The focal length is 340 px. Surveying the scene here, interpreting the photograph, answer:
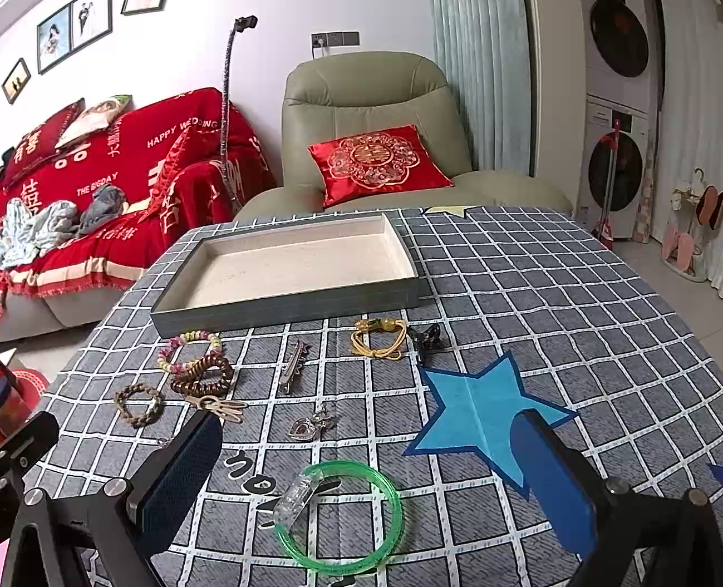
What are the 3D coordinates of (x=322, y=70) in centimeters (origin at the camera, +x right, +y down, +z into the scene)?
(-16.7, -95.9, 124.0)

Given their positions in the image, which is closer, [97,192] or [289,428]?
[289,428]

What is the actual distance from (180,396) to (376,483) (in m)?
0.19

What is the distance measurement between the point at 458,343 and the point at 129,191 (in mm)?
1780

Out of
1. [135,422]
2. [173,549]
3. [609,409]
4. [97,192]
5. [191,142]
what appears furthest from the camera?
[97,192]

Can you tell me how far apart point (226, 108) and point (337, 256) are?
0.74 meters

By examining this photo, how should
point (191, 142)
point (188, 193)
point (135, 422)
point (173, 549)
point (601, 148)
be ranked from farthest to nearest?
point (601, 148) > point (191, 142) > point (188, 193) > point (135, 422) > point (173, 549)

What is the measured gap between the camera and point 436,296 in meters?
0.37

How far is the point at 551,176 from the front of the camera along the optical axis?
1.21 m

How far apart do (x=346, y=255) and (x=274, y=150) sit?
152.9 cm

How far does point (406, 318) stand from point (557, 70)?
52.31 inches

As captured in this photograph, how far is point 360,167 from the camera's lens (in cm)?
105.8

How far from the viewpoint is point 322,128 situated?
50.08 inches

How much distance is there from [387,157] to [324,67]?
60.1 centimetres

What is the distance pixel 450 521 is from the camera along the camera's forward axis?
0.16 metres

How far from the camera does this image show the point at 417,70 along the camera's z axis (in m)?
1.26

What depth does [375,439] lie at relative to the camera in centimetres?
22.1

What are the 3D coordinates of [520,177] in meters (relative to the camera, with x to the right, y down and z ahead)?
(0.517, -0.390, 0.997)

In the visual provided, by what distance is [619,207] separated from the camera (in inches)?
63.84

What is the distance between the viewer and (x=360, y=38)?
150.8 cm

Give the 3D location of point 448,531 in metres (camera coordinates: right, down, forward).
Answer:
(0.050, 0.135, 0.157)

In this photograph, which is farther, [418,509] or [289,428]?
[289,428]
